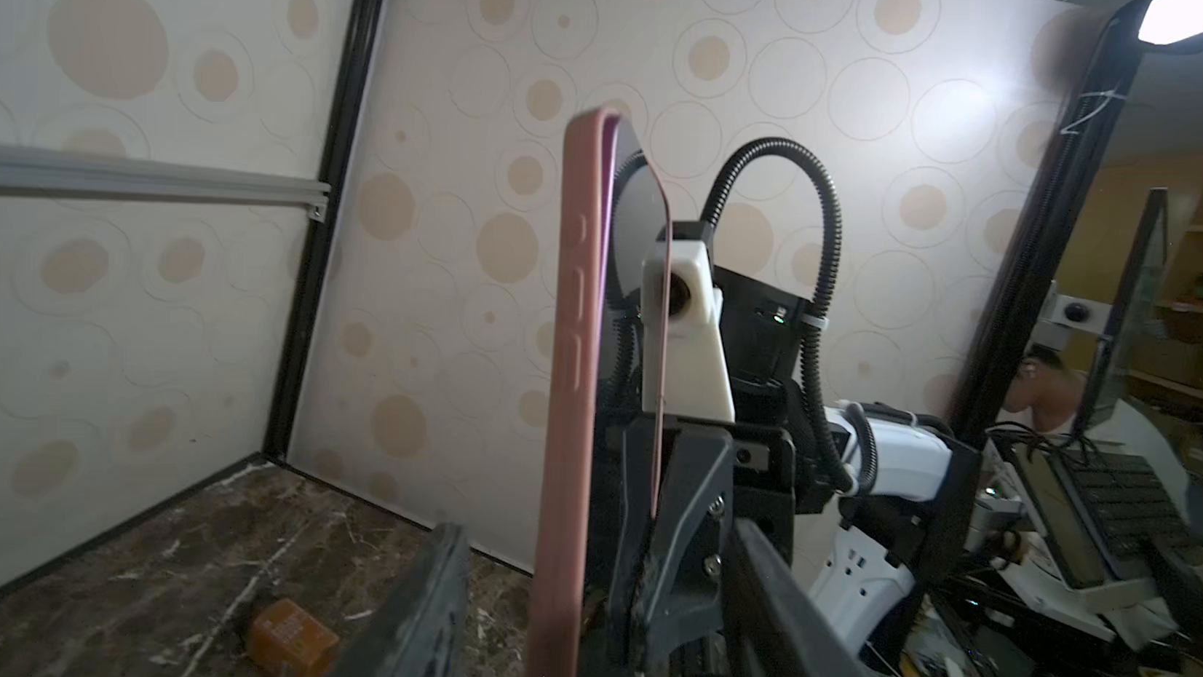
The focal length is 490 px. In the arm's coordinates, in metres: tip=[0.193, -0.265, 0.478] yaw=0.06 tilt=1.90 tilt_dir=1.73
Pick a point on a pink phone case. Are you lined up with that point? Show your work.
Pink phone case: pixel (571, 362)
Going straight down, the gripper lands at: (570, 610)
Error right in the image ≈ -0.011 m
Error up in the image ≈ 0.017 m
Image right, in the arm's axes = (cos(yaw), sin(yaw)) = (cos(0.06), sin(0.06)) = (0.998, 0.060)
Image up, in the arm's axes = (-sin(yaw), cos(yaw)) = (-0.060, 0.998)
Move = error right · image right + error up · image up = -0.011 · (0.998, 0.060) + 0.017 · (-0.060, 0.998) = (-0.012, 0.016) m
Goal = tip + move = (0.193, -0.265) + (-0.012, 0.016) = (0.181, -0.249) m
Distance to move = √((-0.012)² + 0.016²) = 0.02000 m
Lined up (within 0.02 m)? 0.02000 ≥ 0.02, so no
